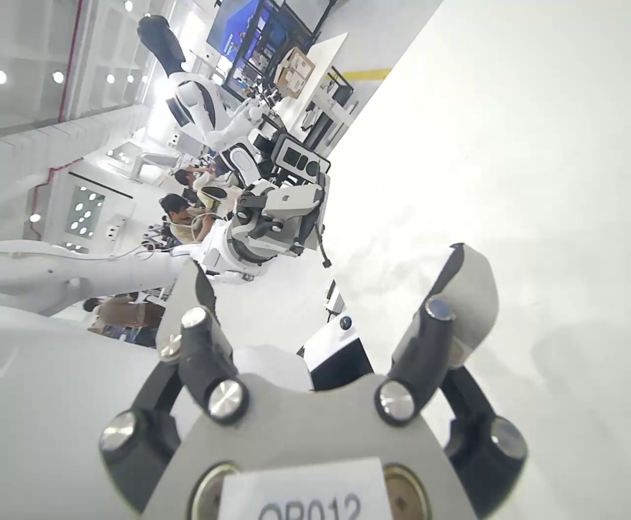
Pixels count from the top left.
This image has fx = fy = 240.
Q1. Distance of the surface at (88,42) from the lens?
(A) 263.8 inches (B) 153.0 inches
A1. B

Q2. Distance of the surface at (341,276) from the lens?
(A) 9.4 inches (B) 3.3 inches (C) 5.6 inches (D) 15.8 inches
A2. D

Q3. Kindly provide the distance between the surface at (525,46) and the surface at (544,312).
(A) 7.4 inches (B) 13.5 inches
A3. B

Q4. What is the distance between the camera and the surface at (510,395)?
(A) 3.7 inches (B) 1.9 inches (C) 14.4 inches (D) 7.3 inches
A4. D

